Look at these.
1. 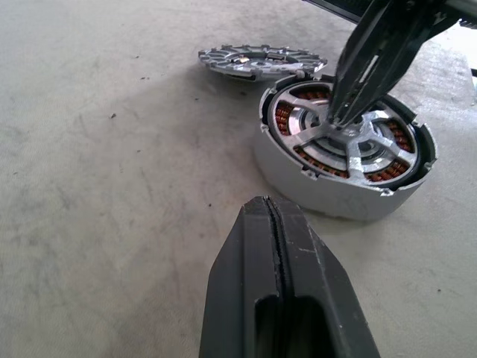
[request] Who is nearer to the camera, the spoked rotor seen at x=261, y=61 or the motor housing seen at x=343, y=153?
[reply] the motor housing
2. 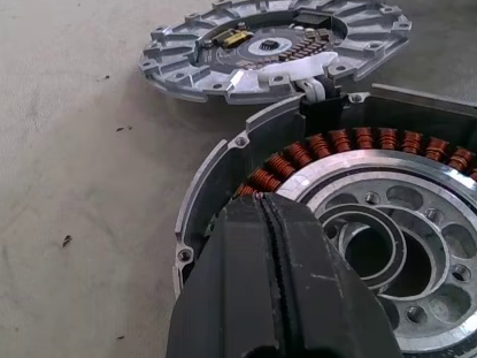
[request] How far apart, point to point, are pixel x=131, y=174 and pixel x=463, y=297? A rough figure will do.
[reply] ~0.09 metres
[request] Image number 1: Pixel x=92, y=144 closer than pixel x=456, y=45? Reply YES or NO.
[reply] YES
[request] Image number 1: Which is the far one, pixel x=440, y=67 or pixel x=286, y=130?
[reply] pixel x=440, y=67
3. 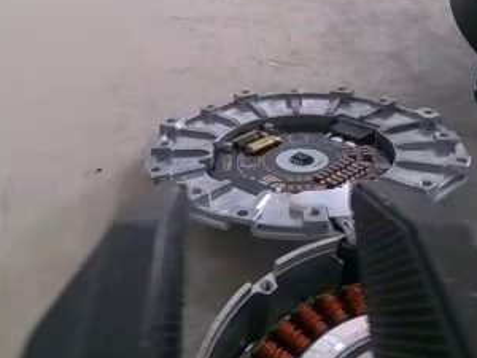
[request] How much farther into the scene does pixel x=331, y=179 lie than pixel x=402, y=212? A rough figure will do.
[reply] ~0.09 metres
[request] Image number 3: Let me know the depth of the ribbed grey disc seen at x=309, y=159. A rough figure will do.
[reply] ~0.18 metres
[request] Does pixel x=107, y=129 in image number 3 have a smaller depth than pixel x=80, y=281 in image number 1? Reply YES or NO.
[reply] NO
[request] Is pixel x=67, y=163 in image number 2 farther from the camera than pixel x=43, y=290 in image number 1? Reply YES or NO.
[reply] YES
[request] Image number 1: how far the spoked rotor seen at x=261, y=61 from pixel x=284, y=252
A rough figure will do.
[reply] ~0.17 metres
